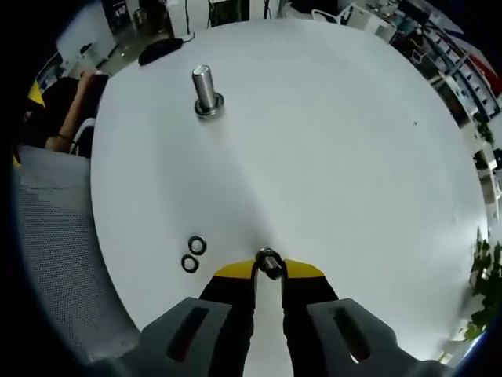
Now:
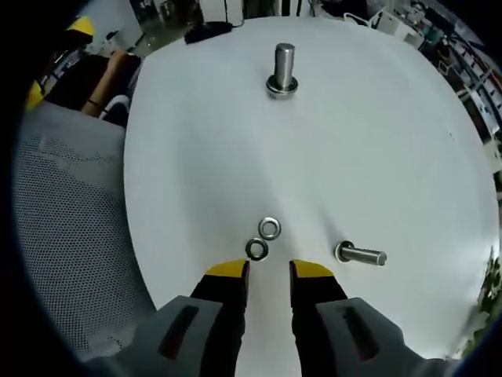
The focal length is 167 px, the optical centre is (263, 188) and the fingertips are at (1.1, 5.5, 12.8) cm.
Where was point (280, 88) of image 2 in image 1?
[206, 109]
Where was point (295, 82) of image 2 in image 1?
[220, 99]
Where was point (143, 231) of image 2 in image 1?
[115, 248]
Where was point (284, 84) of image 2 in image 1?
[209, 104]
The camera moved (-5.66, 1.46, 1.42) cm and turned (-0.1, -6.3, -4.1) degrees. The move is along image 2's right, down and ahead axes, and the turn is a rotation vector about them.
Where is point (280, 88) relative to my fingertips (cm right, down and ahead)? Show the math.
Match in image 1: (206, 109)
Lens distortion: too large to triangulate
Depth ≈ 15.6 cm
Right of the camera ≈ 1.9 cm
Down from the camera ≈ -10.8 cm
From the fingertips = (right, down, depth) − fingertips = (1.9, -10.8, 15.6) − (1.1, 5.5, 12.8) = (0.8, -16.3, 2.8) cm
Between the fingers? no
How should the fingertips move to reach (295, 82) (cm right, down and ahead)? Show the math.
Match in image 1: (220, 99)
Lens distortion: too large to triangulate
Depth ≈ 15.7 cm
Right of the camera ≈ 3.6 cm
Down from the camera ≈ -11.9 cm
From the fingertips = (right, down, depth) − fingertips = (3.6, -11.9, 15.7) − (1.1, 5.5, 12.8) = (2.5, -17.4, 2.9) cm
Between the fingers? no
